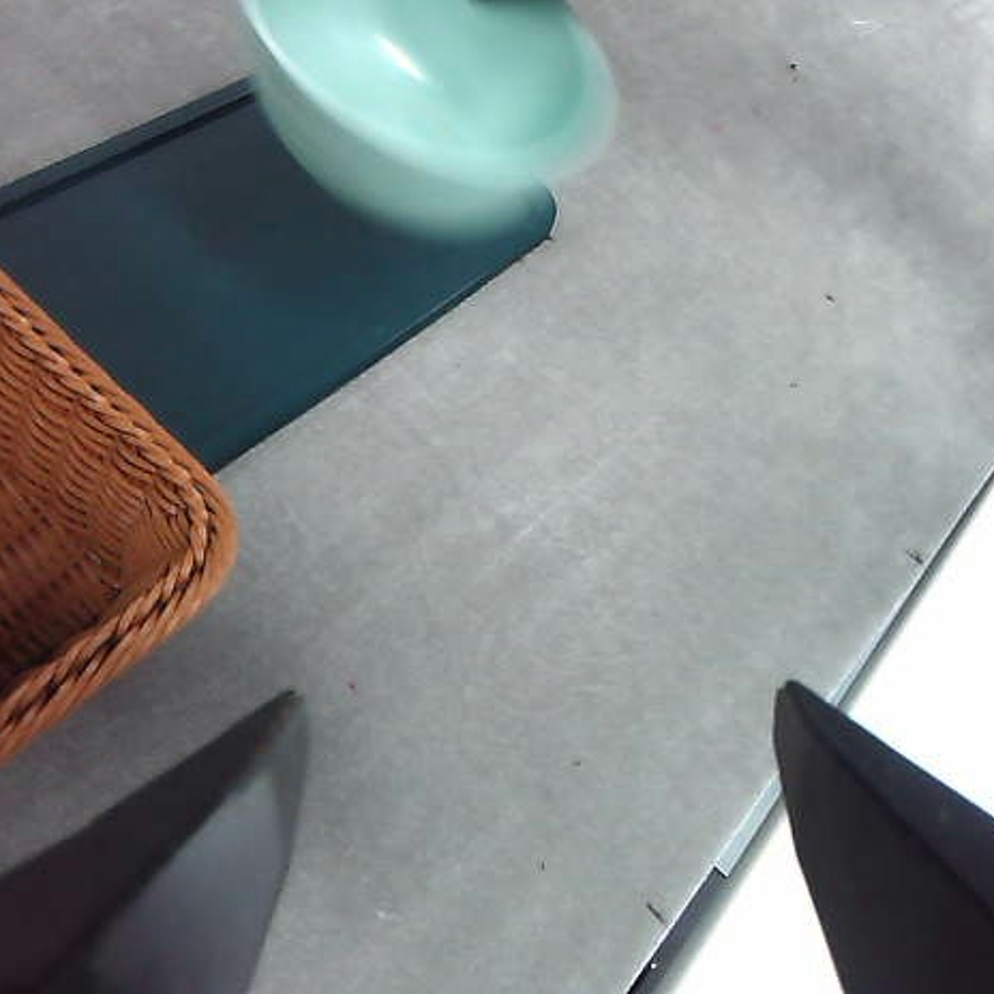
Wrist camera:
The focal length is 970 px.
Q: How far to the side of the end effector does the basket located at (39,547) lie?
A: 18.5 cm left.
Q: The tray located at (211,266): lateral and vertical shift needed to align the TCP?
A: 15.3 cm left, 0.7 cm up.
Q: The blurred bowl located at (425,84), relative to the gripper: left side or right side?
A: Left.
Q: By how much should the gripper move forward to bring its tips level with the basket located at (39,547)?
A: Approximately 22.0 cm.
Q: Does the TCP fall short of the tray located at (211,266) after 20 cm along its heading? Yes or no?
A: Yes.
